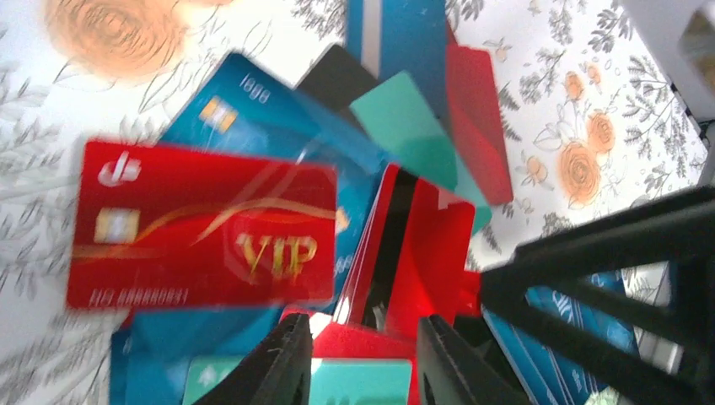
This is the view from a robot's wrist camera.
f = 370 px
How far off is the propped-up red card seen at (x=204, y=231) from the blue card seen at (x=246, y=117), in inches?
1.8 inches or so.
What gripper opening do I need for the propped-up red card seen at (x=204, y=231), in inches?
2.1 inches or so.
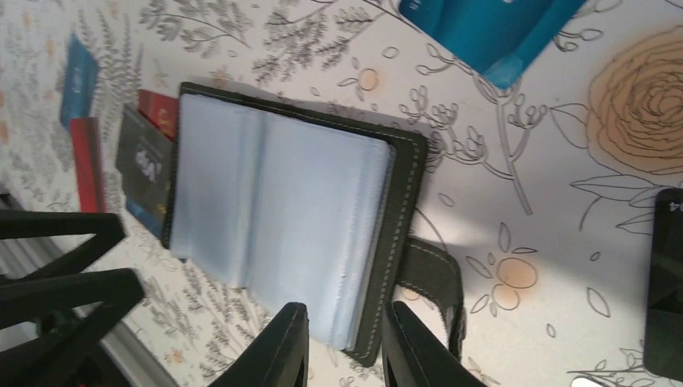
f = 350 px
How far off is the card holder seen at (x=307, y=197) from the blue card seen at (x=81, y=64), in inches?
10.4 inches or so.
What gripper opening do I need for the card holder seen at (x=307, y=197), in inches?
3.9 inches or so.
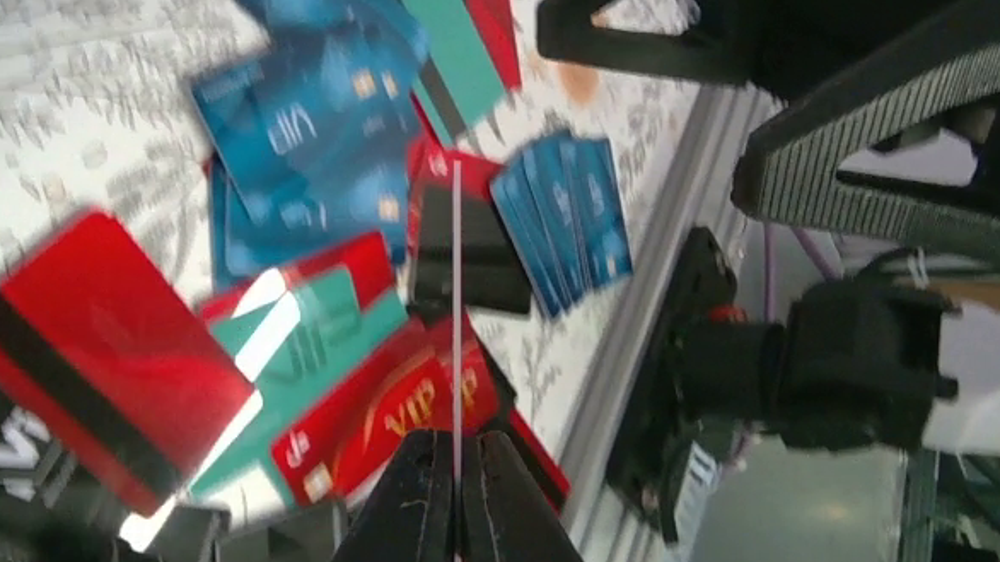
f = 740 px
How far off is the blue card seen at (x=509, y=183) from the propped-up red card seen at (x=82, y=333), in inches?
8.4 inches or so.
